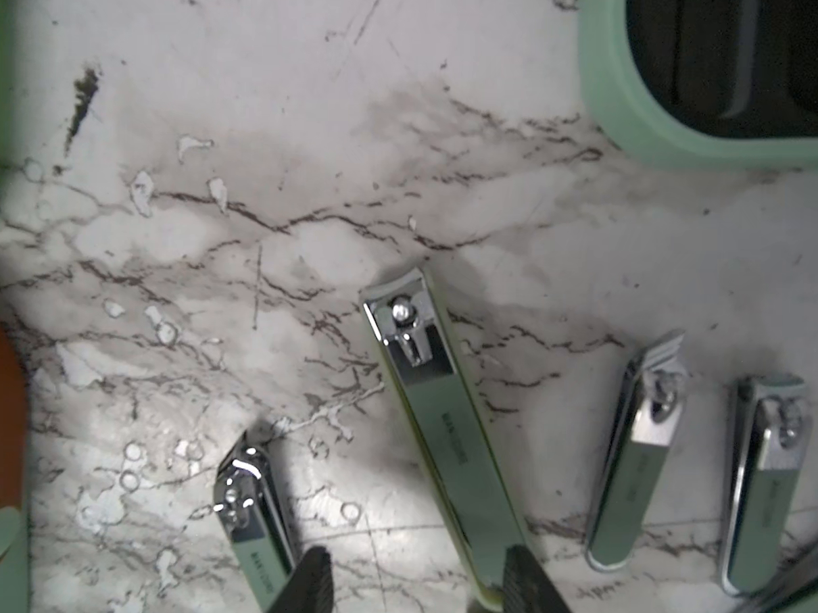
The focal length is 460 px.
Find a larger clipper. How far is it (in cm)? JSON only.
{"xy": [771, 409], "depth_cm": 10.4}
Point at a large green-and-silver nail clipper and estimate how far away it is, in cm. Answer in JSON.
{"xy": [402, 307], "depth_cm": 10.5}
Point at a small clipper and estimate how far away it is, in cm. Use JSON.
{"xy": [654, 384], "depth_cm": 10.5}
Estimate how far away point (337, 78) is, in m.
0.106
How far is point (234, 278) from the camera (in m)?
0.114
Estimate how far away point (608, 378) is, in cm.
11.5
